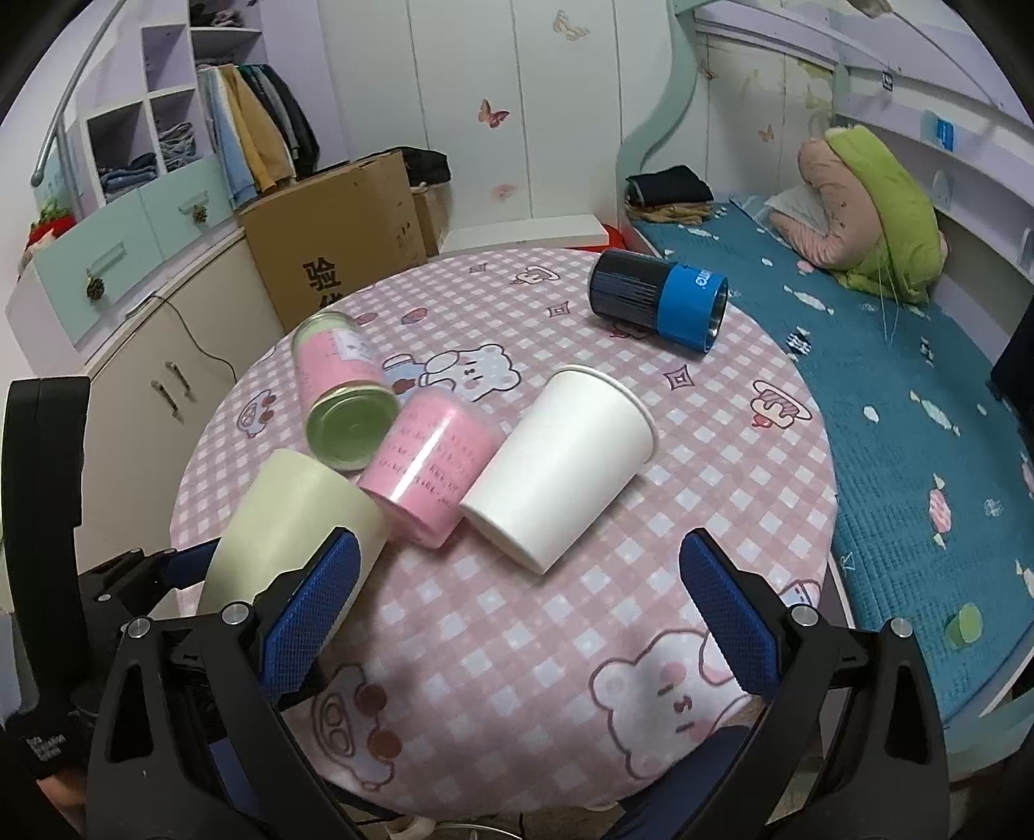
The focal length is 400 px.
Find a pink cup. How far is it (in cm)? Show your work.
Pixel: (443, 441)
Edge pixels: (395, 522), (468, 403)
Apparent span = √((468 − 395)² + (522 − 403)²) = 140 px
Physical span ≈ 7.4 cm
Distance from the camera = focal length × physical span ÷ apparent span = 400 × 7.4 ÷ 140 = 21.1 cm
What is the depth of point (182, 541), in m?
0.226
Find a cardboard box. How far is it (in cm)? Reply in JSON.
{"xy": [432, 202], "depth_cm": 133.1}
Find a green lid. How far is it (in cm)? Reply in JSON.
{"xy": [349, 421], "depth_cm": 23.7}
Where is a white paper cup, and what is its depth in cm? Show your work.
Pixel: (587, 435)
Edge pixels: (513, 431), (609, 503)
Apparent span = √((609 − 513)² + (503 − 431)²) = 120 px
Physical span ≈ 5.8 cm
Distance from the camera = focal length × physical span ÷ apparent span = 400 × 5.8 ÷ 120 = 19.3 cm
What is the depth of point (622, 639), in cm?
16.5
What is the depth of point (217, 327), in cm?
82.2
